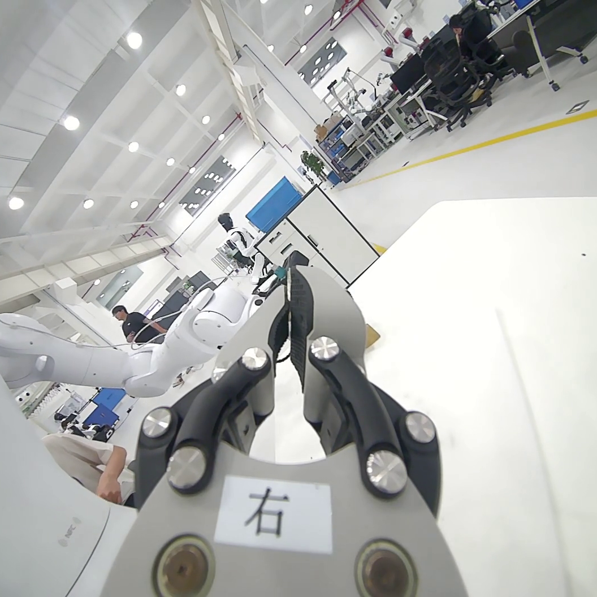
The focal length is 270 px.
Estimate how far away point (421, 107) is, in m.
3.635
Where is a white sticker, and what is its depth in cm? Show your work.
Position in the image: (259, 513)
Endpoints: (219, 509), (331, 520)
Apparent size = √((331 − 219)² + (520 − 509)²) = 113 px
True size ≈ 2.2 cm
Depth = focal length × true size ÷ apparent size = 270 × 2.2 ÷ 113 = 5.3 cm
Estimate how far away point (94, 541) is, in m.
0.330
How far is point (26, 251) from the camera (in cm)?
385.4
